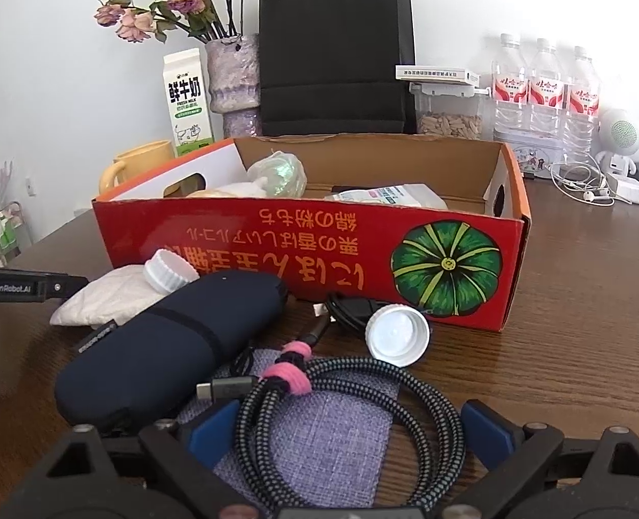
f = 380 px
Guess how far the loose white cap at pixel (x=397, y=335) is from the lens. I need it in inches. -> approximately 7.2 in
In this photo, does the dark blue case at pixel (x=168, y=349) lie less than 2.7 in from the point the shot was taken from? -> no
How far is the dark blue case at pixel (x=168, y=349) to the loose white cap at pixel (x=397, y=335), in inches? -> approximately 4.4 in
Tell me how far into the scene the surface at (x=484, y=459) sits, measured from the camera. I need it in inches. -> approximately 4.0 in
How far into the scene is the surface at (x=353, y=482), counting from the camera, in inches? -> approximately 5.0 in
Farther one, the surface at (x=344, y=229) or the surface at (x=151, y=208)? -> the surface at (x=151, y=208)
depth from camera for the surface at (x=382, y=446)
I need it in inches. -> approximately 5.6 in
